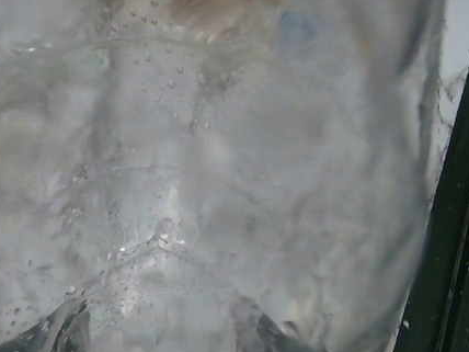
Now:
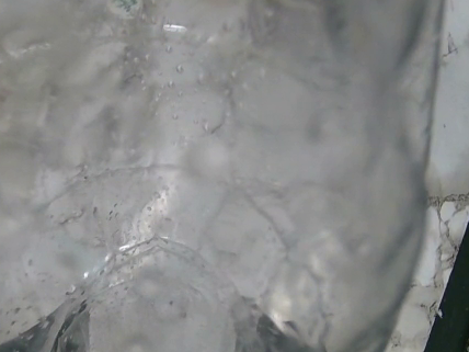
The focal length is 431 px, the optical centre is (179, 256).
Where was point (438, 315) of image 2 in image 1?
[404, 325]
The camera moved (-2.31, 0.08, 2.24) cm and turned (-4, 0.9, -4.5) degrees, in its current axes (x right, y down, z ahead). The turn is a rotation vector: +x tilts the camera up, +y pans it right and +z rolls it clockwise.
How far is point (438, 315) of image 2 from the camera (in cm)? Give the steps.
In image 1: (404, 325)
Lens distortion: small
Corrected for the turn = (404, 325) rotated by (4, -0.9, 4.5) degrees = (388, 311)
Shift in x = 388 - 438 = -50 px
Pixels from centre = 388 - 179 = 209 px
Depth = (focal length * move right - pixels from centre * move ahead) / shift = (431 * (-2.31) - 209 * 2.24) / (-50) = (-995.61 - 468.16) / (-50) = -1463.77 / (-50) = 29.3 cm
